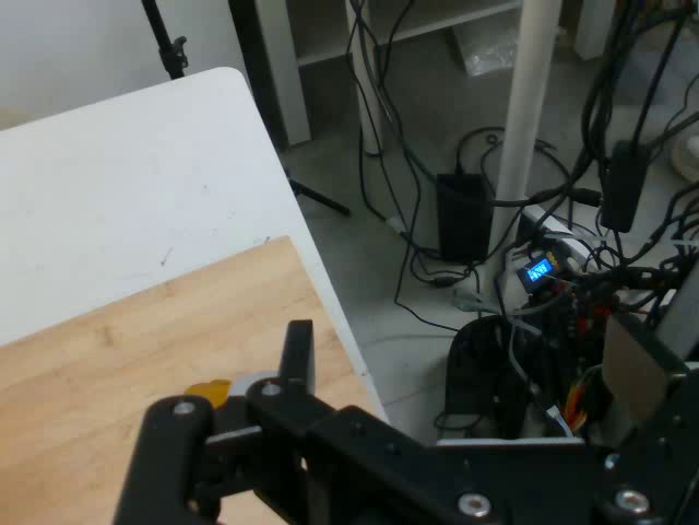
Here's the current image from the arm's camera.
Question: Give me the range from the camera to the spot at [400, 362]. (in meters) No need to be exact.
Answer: roughly 1.29 meters

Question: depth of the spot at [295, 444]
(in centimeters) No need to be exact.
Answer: roughly 13 centimeters

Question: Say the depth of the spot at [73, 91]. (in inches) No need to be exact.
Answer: roughly 47 inches

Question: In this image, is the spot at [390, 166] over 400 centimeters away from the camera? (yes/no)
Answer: no

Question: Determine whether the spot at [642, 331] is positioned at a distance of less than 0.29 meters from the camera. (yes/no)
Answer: yes

